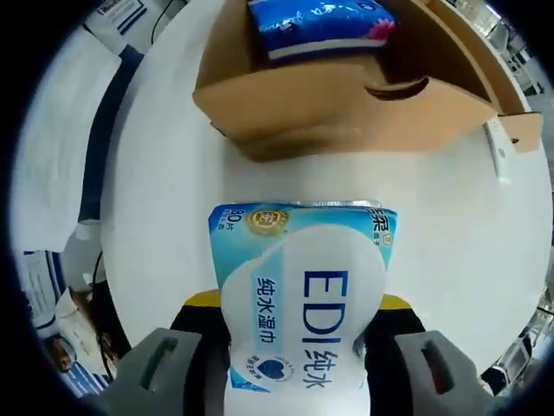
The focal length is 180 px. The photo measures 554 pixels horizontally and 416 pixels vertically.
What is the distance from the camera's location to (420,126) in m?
0.08

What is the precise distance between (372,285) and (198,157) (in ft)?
0.54

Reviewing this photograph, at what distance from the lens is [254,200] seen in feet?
0.46

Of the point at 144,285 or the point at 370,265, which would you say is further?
the point at 144,285

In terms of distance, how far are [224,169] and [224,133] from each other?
61 millimetres

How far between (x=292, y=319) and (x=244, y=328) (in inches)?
0.88

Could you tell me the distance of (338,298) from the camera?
65mm

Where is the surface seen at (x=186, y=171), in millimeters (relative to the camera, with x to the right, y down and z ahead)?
(-95, -38, 147)

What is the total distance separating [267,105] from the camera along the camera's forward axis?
0.215 feet

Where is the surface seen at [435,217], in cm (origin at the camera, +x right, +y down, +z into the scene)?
(13.0, 0.5, 12.4)

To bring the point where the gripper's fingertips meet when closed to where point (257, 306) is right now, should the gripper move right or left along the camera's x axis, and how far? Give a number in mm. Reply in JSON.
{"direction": "left", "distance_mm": 25}

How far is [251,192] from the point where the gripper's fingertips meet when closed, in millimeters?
82

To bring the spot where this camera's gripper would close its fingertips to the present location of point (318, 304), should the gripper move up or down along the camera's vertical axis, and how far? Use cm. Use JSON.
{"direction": "up", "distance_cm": 1.8}

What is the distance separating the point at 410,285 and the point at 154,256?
25.0 cm

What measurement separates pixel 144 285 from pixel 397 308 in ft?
0.79

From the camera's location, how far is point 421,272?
12.4cm

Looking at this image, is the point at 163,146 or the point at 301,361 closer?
the point at 301,361

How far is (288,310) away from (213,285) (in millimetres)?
103

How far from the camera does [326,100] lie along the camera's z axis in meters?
0.06

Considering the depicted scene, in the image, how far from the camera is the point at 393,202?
12.9 cm

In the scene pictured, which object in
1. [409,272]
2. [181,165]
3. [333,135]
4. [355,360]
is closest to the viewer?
[355,360]

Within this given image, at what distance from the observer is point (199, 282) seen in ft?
0.47

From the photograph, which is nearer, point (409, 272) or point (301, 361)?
point (301, 361)

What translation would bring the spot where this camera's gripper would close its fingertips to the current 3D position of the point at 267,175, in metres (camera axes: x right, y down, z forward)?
(-0.028, -0.084, 0.011)

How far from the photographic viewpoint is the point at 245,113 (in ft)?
0.23

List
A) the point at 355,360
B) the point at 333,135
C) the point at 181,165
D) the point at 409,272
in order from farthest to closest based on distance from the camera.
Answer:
the point at 181,165, the point at 409,272, the point at 333,135, the point at 355,360

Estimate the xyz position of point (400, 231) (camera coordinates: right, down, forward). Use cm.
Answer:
(9.0, 1.6, 12.7)
